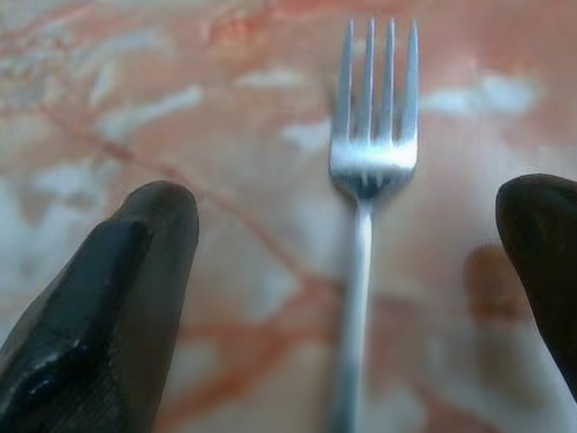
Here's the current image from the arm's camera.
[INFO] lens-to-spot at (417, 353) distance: 10.5 centimeters
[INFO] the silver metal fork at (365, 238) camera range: 11.9 centimeters
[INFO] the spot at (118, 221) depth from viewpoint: 7.6 centimeters
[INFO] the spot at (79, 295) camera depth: 6.2 centimeters
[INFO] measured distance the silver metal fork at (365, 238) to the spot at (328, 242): 1.0 centimeters
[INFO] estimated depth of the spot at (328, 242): 12.2 centimeters
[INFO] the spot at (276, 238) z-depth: 12.5 centimeters
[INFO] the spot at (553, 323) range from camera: 8.7 centimeters
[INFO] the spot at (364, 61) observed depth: 15.0 centimeters
